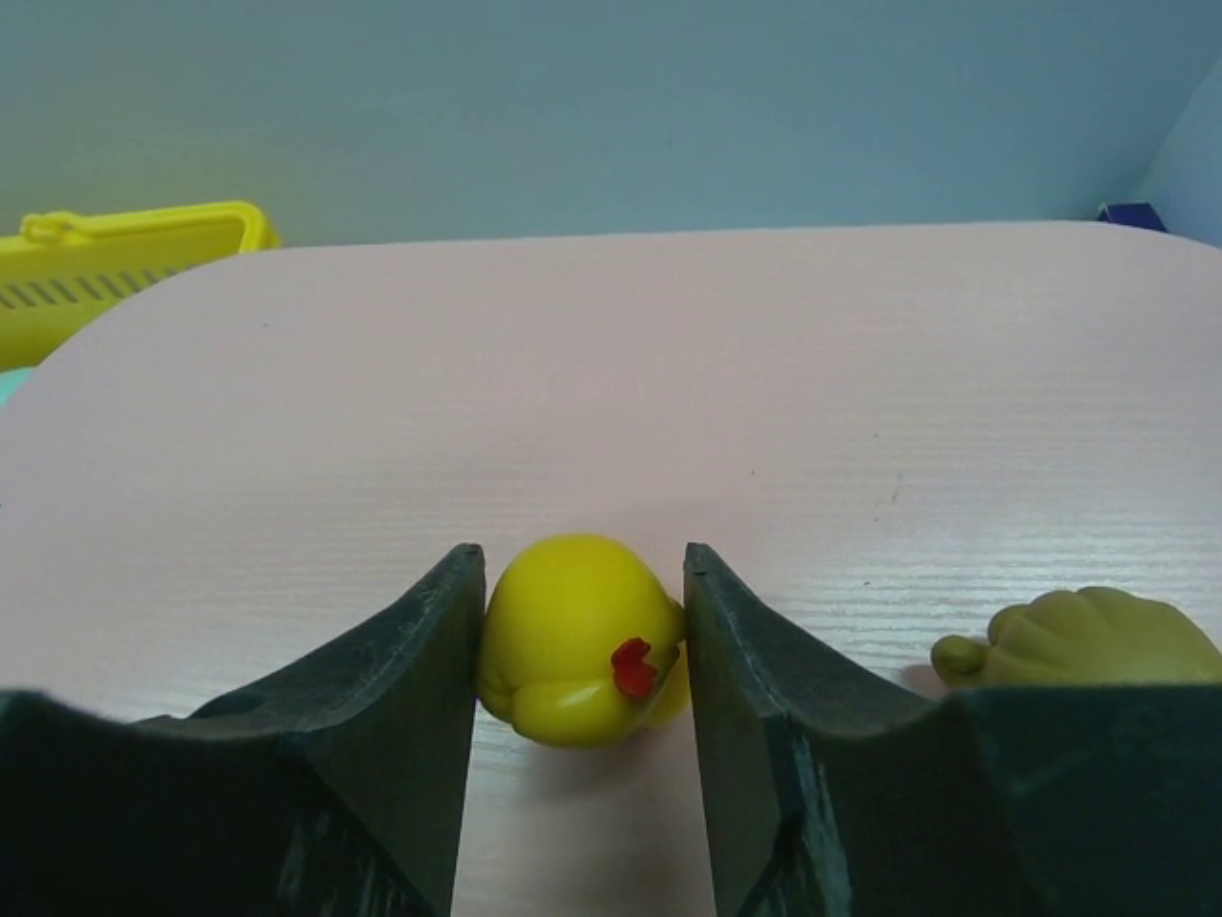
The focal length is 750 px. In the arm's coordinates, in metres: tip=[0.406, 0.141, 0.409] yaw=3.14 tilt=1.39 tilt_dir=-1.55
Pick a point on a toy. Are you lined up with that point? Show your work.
Toy: pixel (564, 660)
Where the gripper would land if lowered straight down: (585, 561)
Error right in the picture ≈ 0.002 m
Error up in the picture ≈ -0.026 m
Picture right, in the arm's axes = (cos(yaw), sin(yaw)) = (cos(3.14), sin(3.14)) = (-1.000, 0.002)
Picture up, in the arm's axes = (-sin(yaw), cos(yaw)) = (-0.002, -1.000)
Move = error right × picture right + error up × picture up = 0.002 × (-1.000, 0.002) + (-0.026) × (-0.002, -1.000) = (-0.002, 0.026) m
Target = tip + move = (0.406, 0.141) + (-0.002, 0.026) = (0.404, 0.167) m
Length of the move = √((-0.002)² + 0.026²) = 0.026 m
Lined up (within 0.02 m)? 0.026 ≥ 0.02, so no
